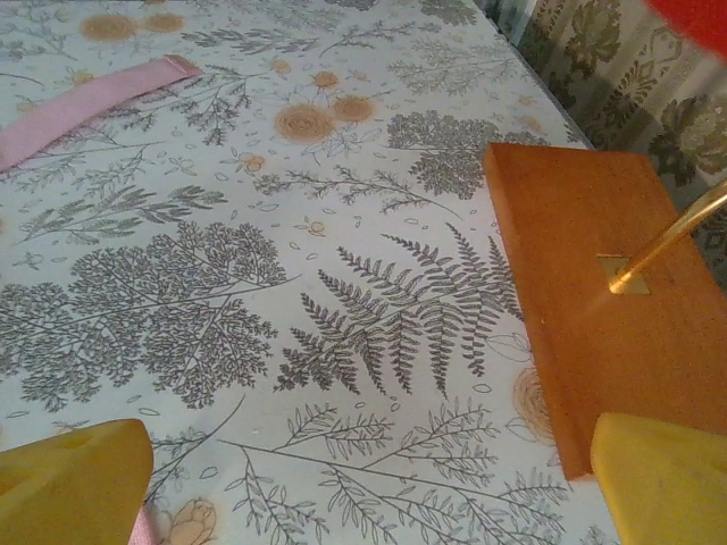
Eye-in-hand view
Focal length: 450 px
Operator: Tell me the sideways offset of the pink strap at column 92, row 103 relative to the end effector.
Robot: Left: 18.0 centimeters.
Operator: Robot self-check: advance 47 centimeters in gripper direction; still short of the pink strap at column 92, row 103? True or false?
Robot: False.
